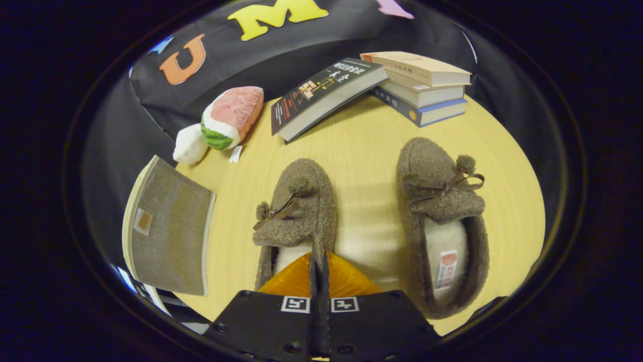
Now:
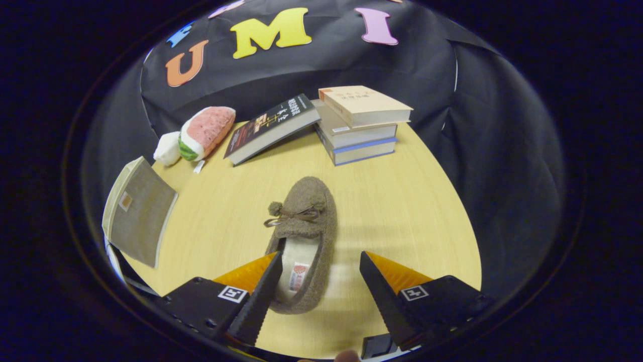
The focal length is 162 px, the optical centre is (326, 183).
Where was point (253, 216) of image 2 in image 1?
[349, 200]
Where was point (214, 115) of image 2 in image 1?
[240, 94]
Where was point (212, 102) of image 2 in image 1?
[231, 86]
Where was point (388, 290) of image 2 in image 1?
on the gripper
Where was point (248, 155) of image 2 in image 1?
[306, 125]
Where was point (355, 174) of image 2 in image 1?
[445, 136]
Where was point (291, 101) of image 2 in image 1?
[339, 65]
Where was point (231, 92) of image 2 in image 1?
[250, 73]
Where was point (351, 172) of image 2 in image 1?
[439, 134]
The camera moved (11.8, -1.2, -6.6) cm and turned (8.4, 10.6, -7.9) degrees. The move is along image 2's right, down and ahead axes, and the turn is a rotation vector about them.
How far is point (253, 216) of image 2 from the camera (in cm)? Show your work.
In image 1: (349, 200)
Lens distortion: too large to triangulate
Depth by eye ≈ 27.1 cm
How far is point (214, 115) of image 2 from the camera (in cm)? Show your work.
In image 1: (240, 94)
Lens distortion: too large to triangulate
Depth by eye ≈ 43.1 cm
